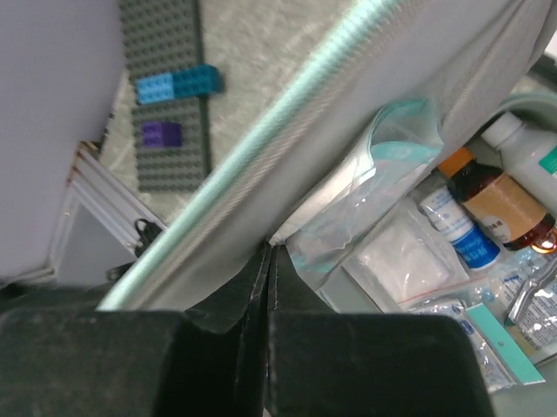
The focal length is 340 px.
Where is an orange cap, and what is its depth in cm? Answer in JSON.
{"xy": [455, 162], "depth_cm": 30.5}
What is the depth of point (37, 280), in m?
0.66
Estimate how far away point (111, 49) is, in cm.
51.8
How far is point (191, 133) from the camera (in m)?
0.45
